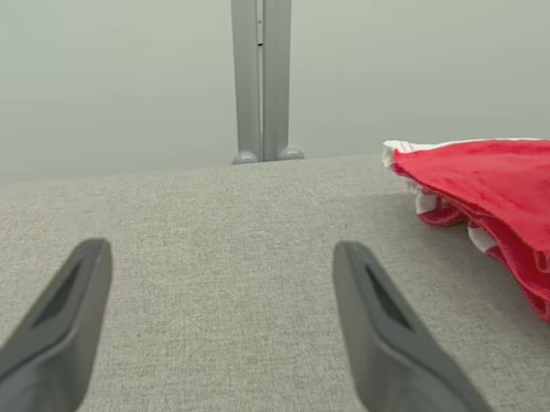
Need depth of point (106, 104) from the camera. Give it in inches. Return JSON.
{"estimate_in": 28.2}
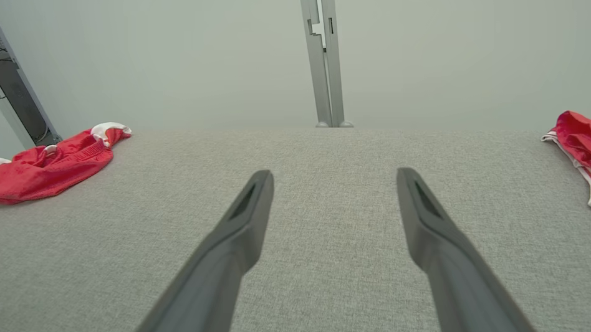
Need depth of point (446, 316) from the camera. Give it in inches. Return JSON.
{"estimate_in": 2.6}
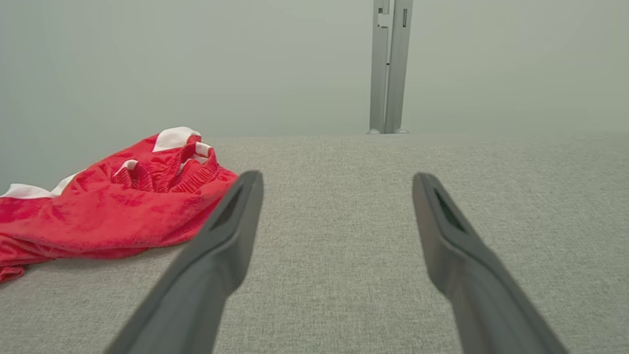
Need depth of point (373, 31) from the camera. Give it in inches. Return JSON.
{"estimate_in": 28.7}
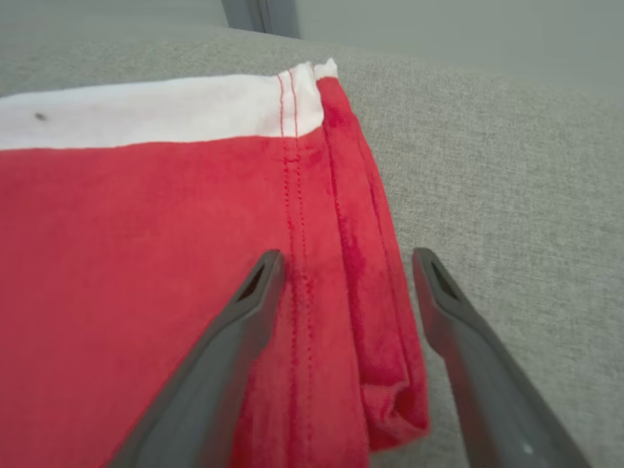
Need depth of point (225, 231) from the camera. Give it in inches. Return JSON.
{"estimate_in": 4.7}
